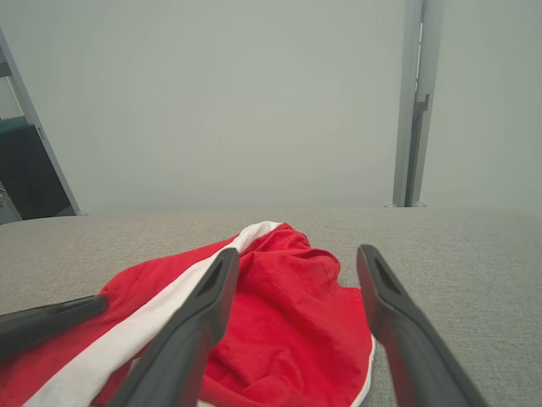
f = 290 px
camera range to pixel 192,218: 494 mm
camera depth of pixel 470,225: 381 mm
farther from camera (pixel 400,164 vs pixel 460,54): pixel 400,164
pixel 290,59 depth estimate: 675 mm
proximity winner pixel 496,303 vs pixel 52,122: pixel 496,303
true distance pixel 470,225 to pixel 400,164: 362 mm
